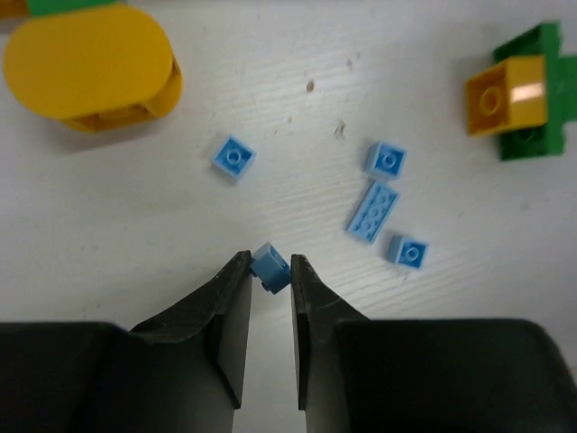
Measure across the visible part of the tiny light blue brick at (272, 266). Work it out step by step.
Actual span ≈ 1.3 cm
Opposite edges: (259, 278), (282, 259)
Span in the image = √((282 − 259)² + (278 − 259)²) = 30 px
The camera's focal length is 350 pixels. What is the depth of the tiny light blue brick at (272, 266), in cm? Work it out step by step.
Depth = focal length × actual span / span in the image = 350 × 1.3 / 30 = 15.2 cm
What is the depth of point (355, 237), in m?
0.19
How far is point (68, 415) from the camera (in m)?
0.03
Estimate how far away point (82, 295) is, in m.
0.17
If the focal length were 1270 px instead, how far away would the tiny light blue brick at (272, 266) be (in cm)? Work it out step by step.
Depth = focal length × actual span / span in the image = 1270 × 1.3 / 30 = 55.0 cm
